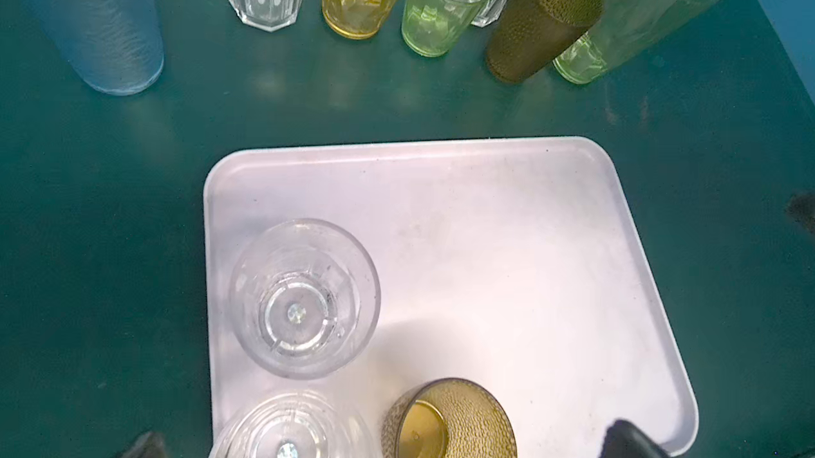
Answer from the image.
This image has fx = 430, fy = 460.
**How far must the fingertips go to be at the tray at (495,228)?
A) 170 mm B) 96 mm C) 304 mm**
C

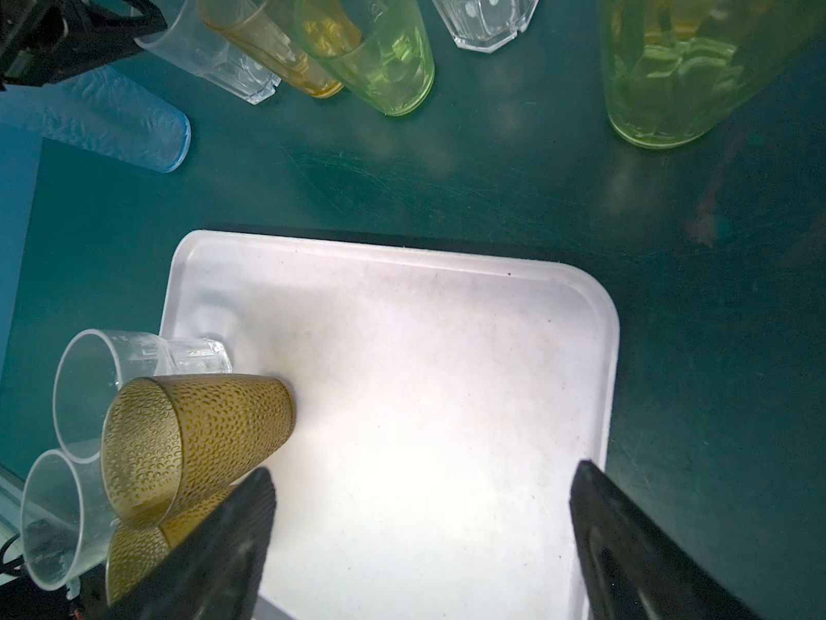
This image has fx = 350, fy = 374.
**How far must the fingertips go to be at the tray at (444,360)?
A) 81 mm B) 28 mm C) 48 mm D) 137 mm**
D

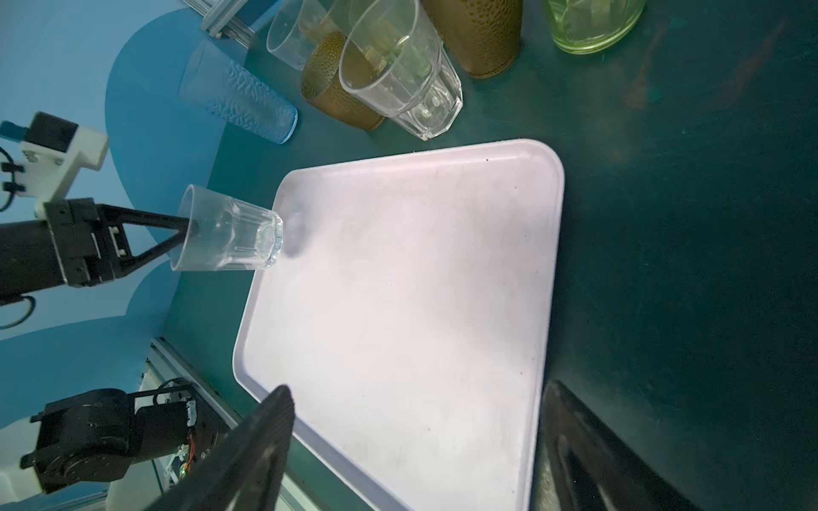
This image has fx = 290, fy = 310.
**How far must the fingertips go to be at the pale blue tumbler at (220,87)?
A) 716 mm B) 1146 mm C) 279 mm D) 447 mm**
D

